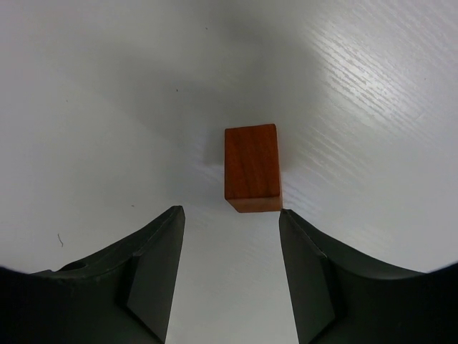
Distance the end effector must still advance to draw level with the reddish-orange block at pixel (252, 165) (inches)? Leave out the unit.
0.8

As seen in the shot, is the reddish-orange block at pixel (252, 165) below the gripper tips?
no

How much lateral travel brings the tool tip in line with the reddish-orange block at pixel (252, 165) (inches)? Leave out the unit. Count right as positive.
+0.5

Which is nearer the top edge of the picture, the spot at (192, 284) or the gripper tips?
the gripper tips

